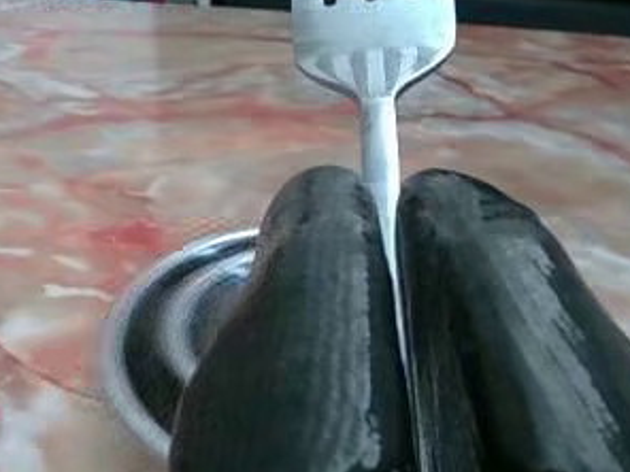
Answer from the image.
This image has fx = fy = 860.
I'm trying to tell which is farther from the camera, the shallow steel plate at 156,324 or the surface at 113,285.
As for the shallow steel plate at 156,324 and the surface at 113,285, the farther away is the surface at 113,285.
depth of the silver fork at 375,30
The depth of the silver fork at 375,30 is 121 mm.
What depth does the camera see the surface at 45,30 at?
In this image, the depth of the surface at 45,30 is roughly 846 mm.
